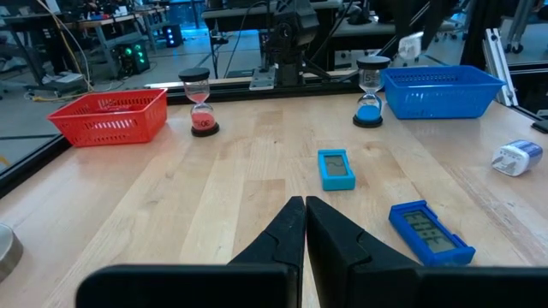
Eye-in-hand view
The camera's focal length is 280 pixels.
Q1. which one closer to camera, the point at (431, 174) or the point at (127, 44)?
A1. the point at (431, 174)

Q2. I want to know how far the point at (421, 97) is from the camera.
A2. ~0.416 m

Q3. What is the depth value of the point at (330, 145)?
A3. ~0.390 m

